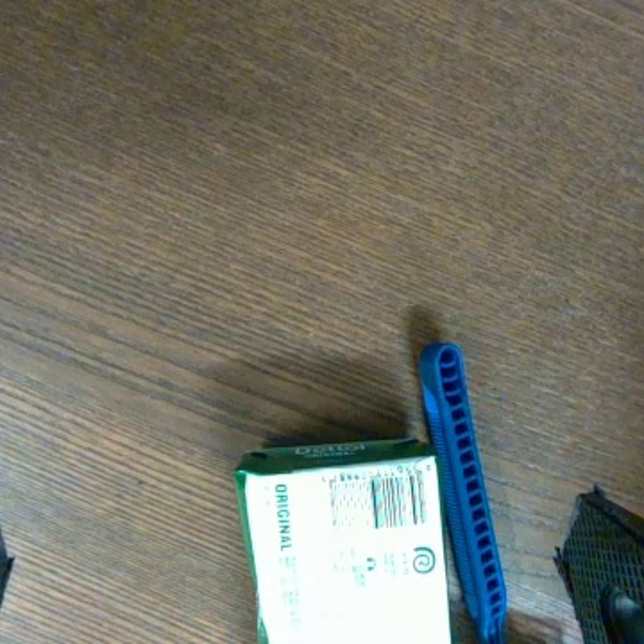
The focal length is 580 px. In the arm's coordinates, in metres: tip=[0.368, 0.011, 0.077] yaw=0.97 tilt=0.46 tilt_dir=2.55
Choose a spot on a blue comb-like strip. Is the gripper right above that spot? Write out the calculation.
Blue comb-like strip: at (440, 358)
Going straight down, the gripper lands at: (286, 436)
Error right in the picture ≈ 0.047 m
Error up in the picture ≈ 0.024 m
Picture right, in the arm's axes = (cos(yaw), sin(yaw)) = (cos(0.97), sin(0.97)) = (0.565, 0.825)
Picture up, in the arm's axes = (-sin(yaw), cos(yaw)) = (-0.825, 0.565)
Move = error right * picture right + error up * picture up = 0.047 * (0.565, 0.825) + 0.024 * (-0.825, 0.565) = (0.007, 0.052) m
Target = tip + move = (0.368, 0.011) + (0.007, 0.052) = (0.375, 0.063) m
Length of the move = sqrt(0.007^2 + 0.052^2) = 0.052 m
Lined up (within 0.02 m)? 0.052 >= 0.02, so no
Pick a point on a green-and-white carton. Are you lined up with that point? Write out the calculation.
Green-and-white carton: at (342, 519)
Going straight down, the gripper lands at: (286, 436)
Error right in the picture ≈ 0.016 m
Error up in the picture ≈ -0.018 m
Picture right, in the arm's axes = (cos(yaw), sin(yaw)) = (cos(0.97), sin(0.97)) = (0.565, 0.825)
Picture up, in the arm's axes = (-sin(yaw), cos(yaw)) = (-0.825, 0.565)
Move = error right * picture right + error up * picture up = 0.016 * (0.565, 0.825) + (-0.018) * (-0.825, 0.565) = (0.024, 0.003) m
Target = tip + move = (0.368, 0.011) + (0.024, 0.003) = (0.392, 0.014) m
Length of the move = sqrt(0.024^2 + 0.003^2) = 0.024 m
Lined up (within 0.02 m)? 0.024 >= 0.02, so no
